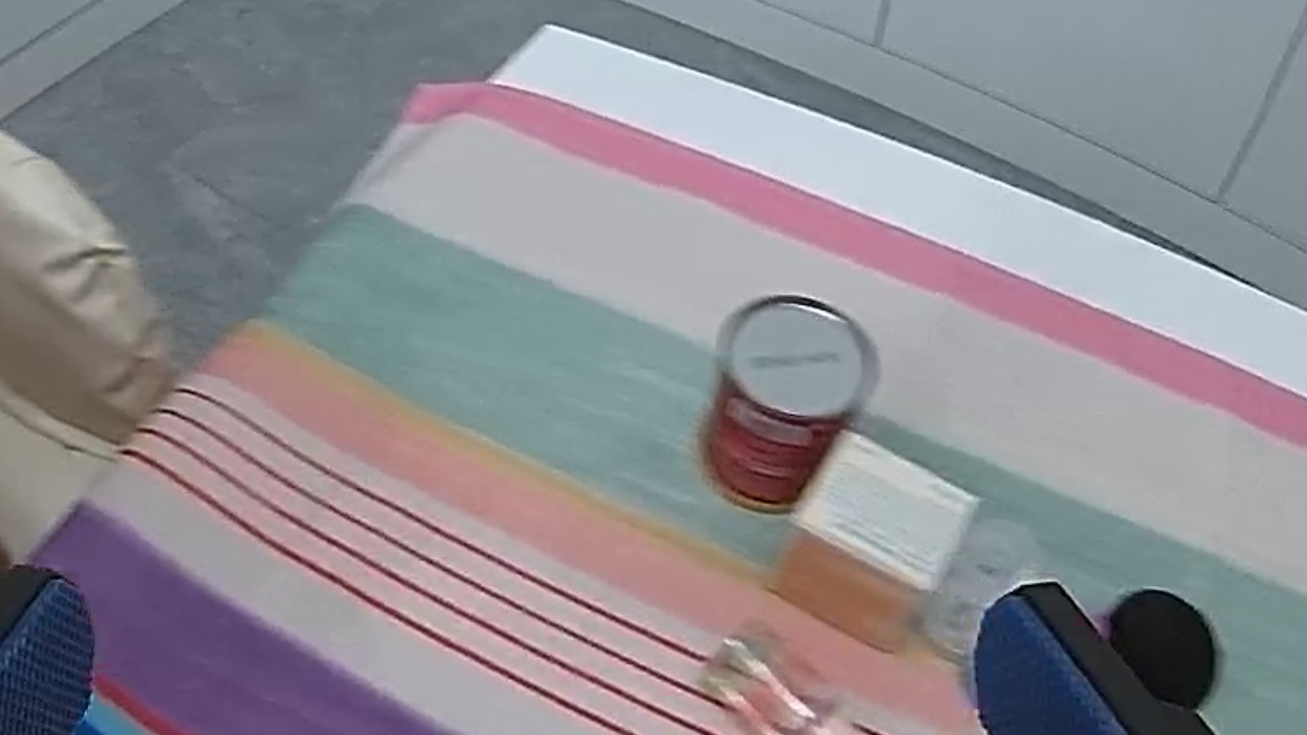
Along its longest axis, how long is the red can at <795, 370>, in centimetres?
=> 7.8 cm.
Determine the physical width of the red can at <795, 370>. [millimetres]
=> 51 mm.
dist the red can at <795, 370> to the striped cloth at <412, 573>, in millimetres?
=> 153 mm.
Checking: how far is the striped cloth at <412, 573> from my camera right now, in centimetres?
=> 36.9 cm.
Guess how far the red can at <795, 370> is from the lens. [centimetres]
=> 36.1 cm.
